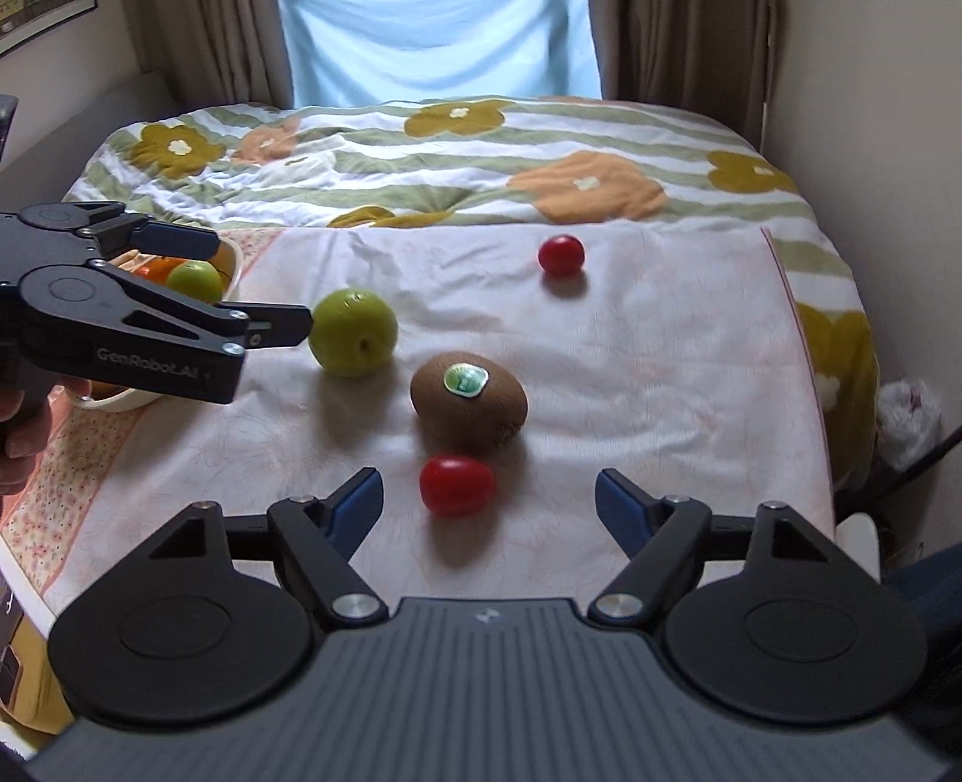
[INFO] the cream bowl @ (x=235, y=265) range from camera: 31.7 cm
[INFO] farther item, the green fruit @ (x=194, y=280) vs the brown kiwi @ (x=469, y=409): the green fruit
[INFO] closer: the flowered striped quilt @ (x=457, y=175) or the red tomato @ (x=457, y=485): the red tomato
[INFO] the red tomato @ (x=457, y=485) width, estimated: 3.5 cm
